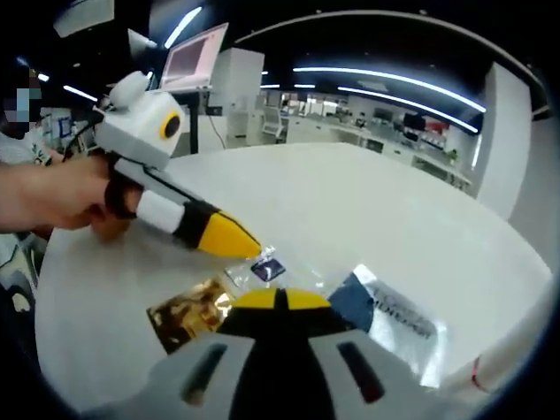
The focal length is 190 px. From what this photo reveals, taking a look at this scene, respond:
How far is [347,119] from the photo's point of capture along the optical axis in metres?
4.391

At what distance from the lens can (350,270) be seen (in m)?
0.159

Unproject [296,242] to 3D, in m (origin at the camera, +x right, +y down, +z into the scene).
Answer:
(0.017, 0.033, 0.187)

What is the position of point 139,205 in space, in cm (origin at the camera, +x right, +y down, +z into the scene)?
(-9.5, -0.3, 9.9)

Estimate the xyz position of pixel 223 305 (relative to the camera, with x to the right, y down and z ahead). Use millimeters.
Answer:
(-40, 68, 115)

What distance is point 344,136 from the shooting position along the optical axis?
2586 mm

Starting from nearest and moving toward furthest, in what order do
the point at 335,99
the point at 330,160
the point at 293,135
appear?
the point at 330,160 < the point at 293,135 < the point at 335,99

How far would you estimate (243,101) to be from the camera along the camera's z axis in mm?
3861

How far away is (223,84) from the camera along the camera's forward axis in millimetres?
3522

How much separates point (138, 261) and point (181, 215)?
81mm

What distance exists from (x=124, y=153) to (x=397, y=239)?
1.001ft

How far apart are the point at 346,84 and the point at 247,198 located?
17.788ft

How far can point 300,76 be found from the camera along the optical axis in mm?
4266

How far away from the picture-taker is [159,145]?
0.432 feet

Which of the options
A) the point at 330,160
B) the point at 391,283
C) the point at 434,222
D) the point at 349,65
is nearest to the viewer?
the point at 391,283

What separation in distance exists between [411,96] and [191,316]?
5.817m

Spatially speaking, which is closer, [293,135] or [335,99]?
[293,135]

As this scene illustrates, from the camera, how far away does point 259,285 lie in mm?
137

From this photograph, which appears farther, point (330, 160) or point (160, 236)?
point (330, 160)

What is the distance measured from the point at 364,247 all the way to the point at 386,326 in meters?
0.100

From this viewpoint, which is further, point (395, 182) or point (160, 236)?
point (395, 182)

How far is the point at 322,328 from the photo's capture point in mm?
64

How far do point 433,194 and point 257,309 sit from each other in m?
0.575
